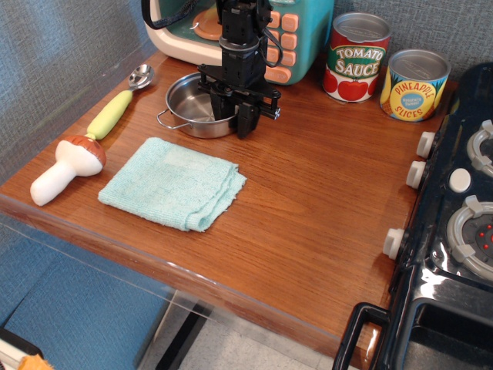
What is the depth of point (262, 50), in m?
0.488
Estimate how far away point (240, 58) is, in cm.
46.5
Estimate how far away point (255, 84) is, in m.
0.491
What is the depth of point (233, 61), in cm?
47.2
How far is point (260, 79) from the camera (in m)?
0.499
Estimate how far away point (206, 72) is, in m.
0.505
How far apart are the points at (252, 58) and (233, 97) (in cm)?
5.2
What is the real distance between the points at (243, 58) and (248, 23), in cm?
3.5
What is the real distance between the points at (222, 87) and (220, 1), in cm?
9.9
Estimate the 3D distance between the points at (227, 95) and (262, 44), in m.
0.067
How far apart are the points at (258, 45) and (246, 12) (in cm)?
4.2
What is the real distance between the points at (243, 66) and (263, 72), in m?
0.045
